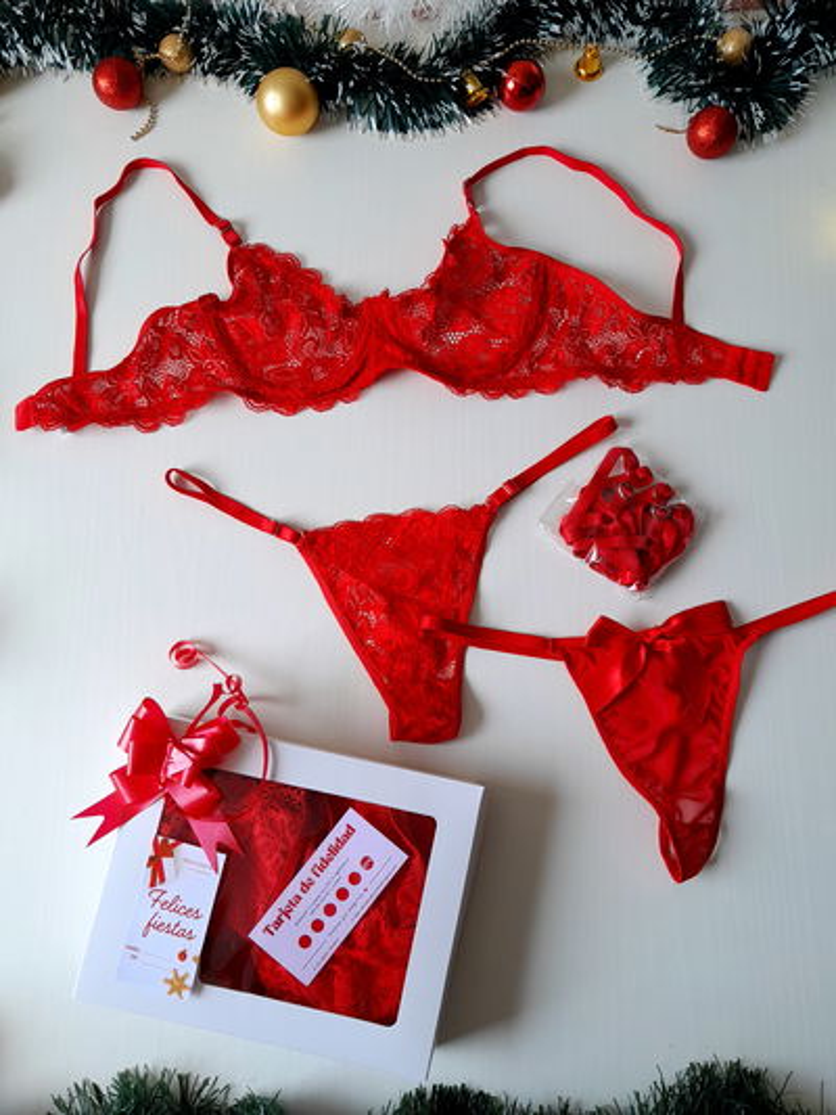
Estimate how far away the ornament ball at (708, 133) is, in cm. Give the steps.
Edges: (710, 105), (710, 160)
Actual span ≈ 4.4 cm
Span in the image = 160 − 105 = 55 px
Focal length ≈ 870 px
Distance from the camera = focal length × actual span / span in the image = 870 × 4.4 / 55 = 69.6 cm
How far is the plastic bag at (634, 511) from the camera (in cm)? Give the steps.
Edges: (581, 486), (680, 558)
Actual span ≈ 9.0 cm
Span in the image = √((680 − 581)² + (558 − 486)²) = 122 px
Distance from the camera = focal length × actual span / span in the image = 870 × 9.0 / 122 = 64.2 cm
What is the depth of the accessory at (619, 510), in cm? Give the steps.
Edges: (583, 485), (680, 558)
Actual span ≈ 8.9 cm
Span in the image = √((680 − 583)² + (558 − 485)²) = 121 px
Distance from the camera = focal length × actual span / span in the image = 870 × 8.9 / 121 = 64.0 cm
